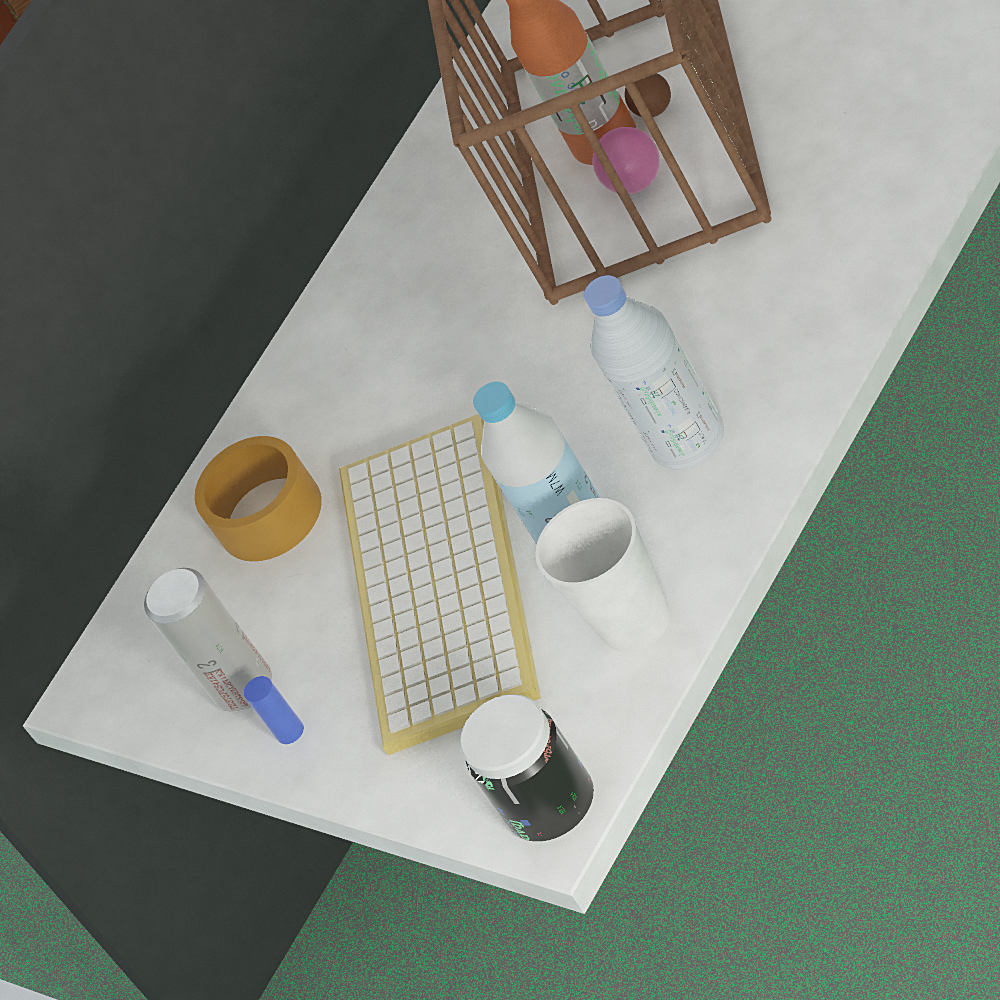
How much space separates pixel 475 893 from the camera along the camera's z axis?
13.025 feet

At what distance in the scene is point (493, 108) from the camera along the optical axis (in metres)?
3.657

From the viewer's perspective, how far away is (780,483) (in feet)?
10.726

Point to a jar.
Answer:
[526, 768]

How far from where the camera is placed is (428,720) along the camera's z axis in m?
3.244

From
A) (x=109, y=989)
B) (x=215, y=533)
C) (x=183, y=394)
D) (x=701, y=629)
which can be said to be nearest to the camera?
(x=701, y=629)

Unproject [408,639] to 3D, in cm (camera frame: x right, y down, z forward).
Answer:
(-7.2, 11.0, 329.8)

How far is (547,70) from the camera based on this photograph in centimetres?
347.6

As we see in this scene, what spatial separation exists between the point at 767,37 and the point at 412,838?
2.670 ft

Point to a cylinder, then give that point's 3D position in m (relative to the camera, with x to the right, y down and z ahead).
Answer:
(273,710), at (-0.178, 0.165, 3.272)

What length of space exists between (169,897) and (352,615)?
0.594 m

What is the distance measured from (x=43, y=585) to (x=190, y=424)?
0.219 meters

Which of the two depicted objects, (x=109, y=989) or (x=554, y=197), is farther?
(x=109, y=989)

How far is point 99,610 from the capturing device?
3474 mm

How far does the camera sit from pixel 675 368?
324.6 centimetres

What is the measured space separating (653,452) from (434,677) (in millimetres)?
252

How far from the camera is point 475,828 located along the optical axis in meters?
3.180

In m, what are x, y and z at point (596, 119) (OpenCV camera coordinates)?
(0.082, -0.321, 3.524)

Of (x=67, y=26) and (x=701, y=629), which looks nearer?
(x=701, y=629)
